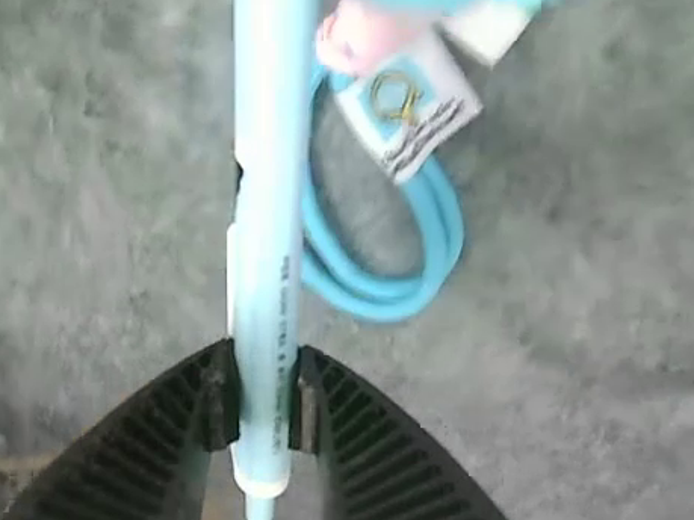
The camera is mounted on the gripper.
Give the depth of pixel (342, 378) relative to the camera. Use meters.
0.123 meters.
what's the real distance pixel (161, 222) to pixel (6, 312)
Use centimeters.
5.8 centimeters.
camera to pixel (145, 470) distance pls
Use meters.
0.094 meters.
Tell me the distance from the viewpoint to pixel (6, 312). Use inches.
8.0 inches.
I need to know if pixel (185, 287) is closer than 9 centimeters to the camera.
No.
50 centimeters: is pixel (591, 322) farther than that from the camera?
No.
